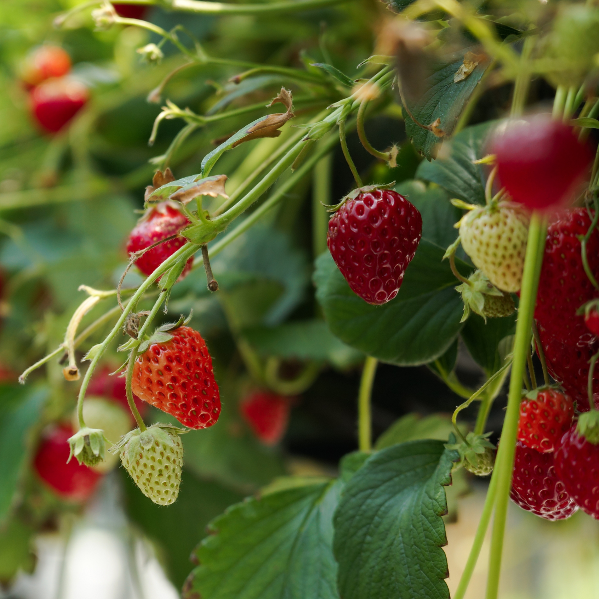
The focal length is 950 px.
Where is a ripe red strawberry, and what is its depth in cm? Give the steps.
Location: (374, 241)
Edge pixels: (371, 302), (377, 188)
Span in pixels = √((377 - 371)² + (302 - 188)²) = 114 px
Physical span ≈ 3.6 cm
Depth = focal length × physical span / span in pixels = 950 × 3.6 / 114 = 30.0 cm
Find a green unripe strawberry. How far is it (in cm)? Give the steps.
Location: (496, 242)
Edge pixels: (487, 206), (509, 292)
Span in pixels = √((509 - 487)² + (292 - 206)²) = 89 px
Physical span ≈ 2.6 cm
Depth = focal length × physical span / span in pixels = 950 × 2.6 / 89 = 27.8 cm
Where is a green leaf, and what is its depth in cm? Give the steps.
Location: (400, 316)
Edge pixels: (322, 308), (461, 311)
Span in pixels = √((461 - 322)² + (311 - 308)²) = 139 px
Physical span ≈ 5.2 cm
Depth = focal length × physical span / span in pixels = 950 × 5.2 / 139 = 35.5 cm
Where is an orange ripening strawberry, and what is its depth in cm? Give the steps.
Location: (179, 378)
Edge pixels: (158, 342), (206, 426)
Span in pixels = √((206 - 158)² + (426 - 342)²) = 97 px
Physical span ≈ 3.2 cm
Depth = focal length × physical span / span in pixels = 950 × 3.2 / 97 = 31.3 cm
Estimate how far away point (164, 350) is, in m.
0.308
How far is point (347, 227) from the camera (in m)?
0.304
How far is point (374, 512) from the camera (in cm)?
33.4
